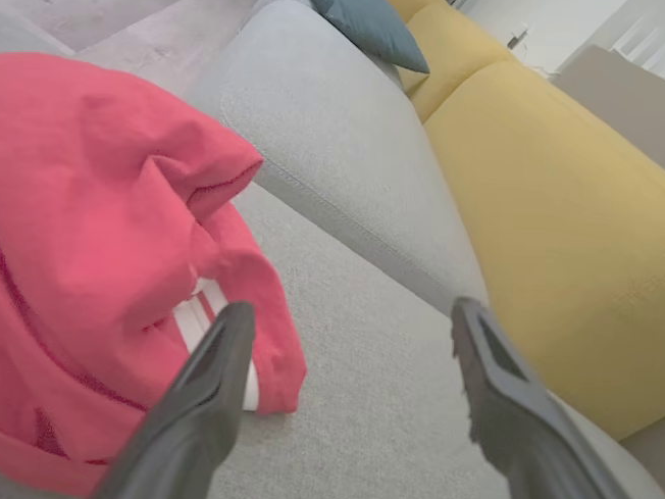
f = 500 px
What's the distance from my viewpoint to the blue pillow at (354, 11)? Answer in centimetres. Looks like 158.7cm.
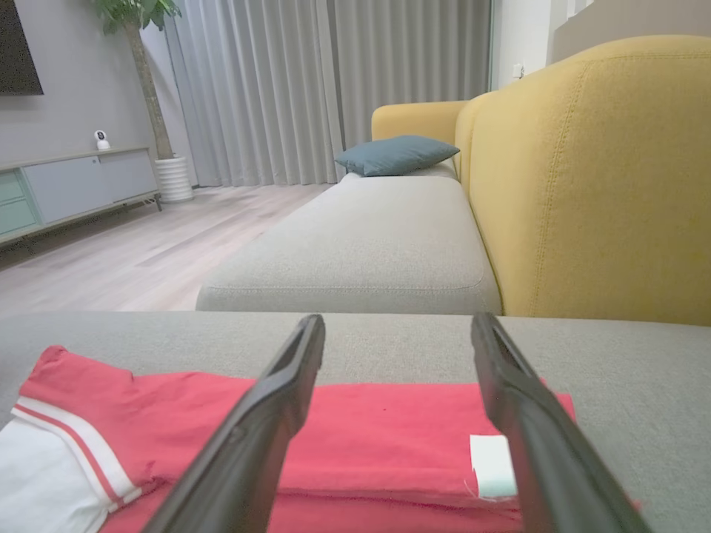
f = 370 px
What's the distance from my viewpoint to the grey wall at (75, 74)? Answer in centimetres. Looks like 284.6cm.
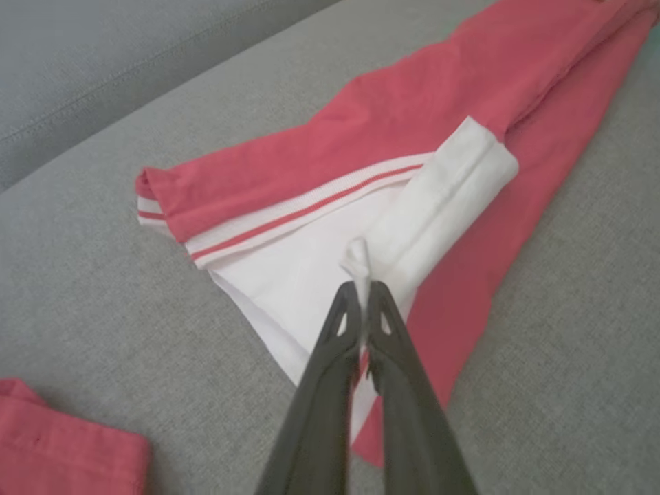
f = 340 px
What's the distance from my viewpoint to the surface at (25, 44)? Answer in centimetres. Looks like 42.5cm.
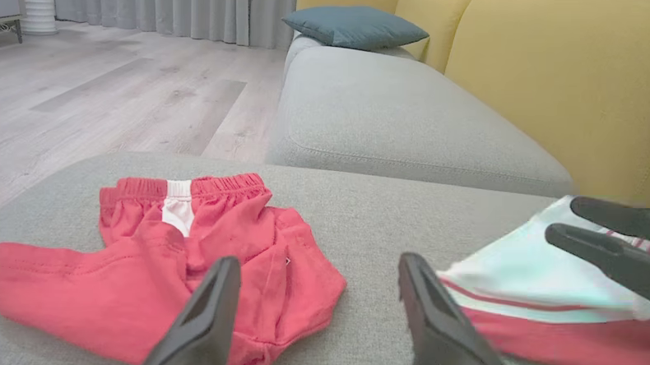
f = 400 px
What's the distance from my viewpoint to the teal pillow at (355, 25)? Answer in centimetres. Looks like 169.7cm.
